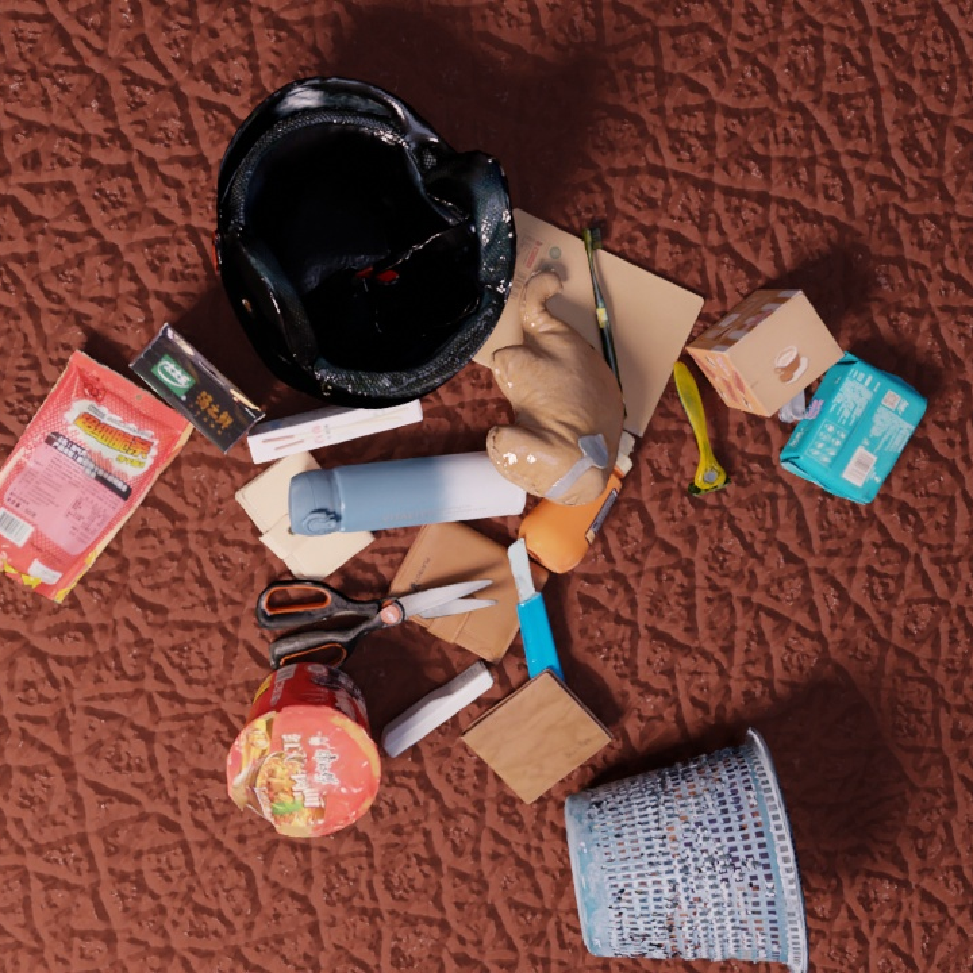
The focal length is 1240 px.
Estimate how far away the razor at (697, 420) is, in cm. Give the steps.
Opposite edges: (680, 360), (699, 494)
Real span across the line of sight: about 13.1 cm
Apparent span = sqrt((699 - 680)^2 + (494 - 360)^2) = 135 px
Depth = focal length * real span / apparent span = 1240 * 13.1 / 135 = 120.3 cm
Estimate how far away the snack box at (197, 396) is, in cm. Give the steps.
Opposite edges: (147, 345), (245, 436)
Real span across the line of sight: about 11.8 cm
Apparent span = sqrt((245 - 147)^2 + (436 - 345)^2) = 134 px
Depth = focal length * real span / apparent span = 1240 * 11.8 / 134 = 109.2 cm
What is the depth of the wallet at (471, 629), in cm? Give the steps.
Opposite edges: (400, 565), (518, 630)
Real span across the line of sight: about 13.0 cm
Apparent span = sqrt((518 - 400)^2 + (630 - 565)^2) = 135 px
Depth = focal length * real span / apparent span = 1240 * 13.0 / 135 = 119.4 cm
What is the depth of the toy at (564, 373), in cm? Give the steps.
Opposite edges: (554, 273), (545, 499)
Real span across the line of sight: about 20.8 cm
Apparent span = sqrt((554 - 545)^2 + (499 - 273)^2) = 226 px
Depth = focal length * real span / apparent span = 1240 * 20.8 / 226 = 114.1 cm
